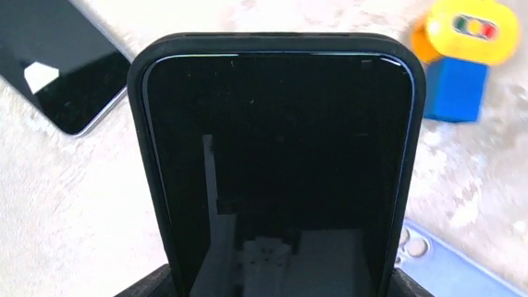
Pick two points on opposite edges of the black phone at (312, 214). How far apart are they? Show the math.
Physical size ≈ 7.3 cm
Edges: (156, 214), (403, 214)
Apparent size = 403 - 156 = 247 px
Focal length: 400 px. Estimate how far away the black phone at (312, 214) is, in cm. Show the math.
Distance from the camera = focal length × physical size / apparent size = 400 × 7.3 / 247 = 11.8 cm
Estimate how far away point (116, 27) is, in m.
0.268
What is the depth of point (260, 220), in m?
0.118
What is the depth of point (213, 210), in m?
0.115
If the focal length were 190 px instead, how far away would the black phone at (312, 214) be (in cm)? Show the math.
Distance from the camera = focal length × physical size / apparent size = 190 × 7.3 / 247 = 5.6 cm
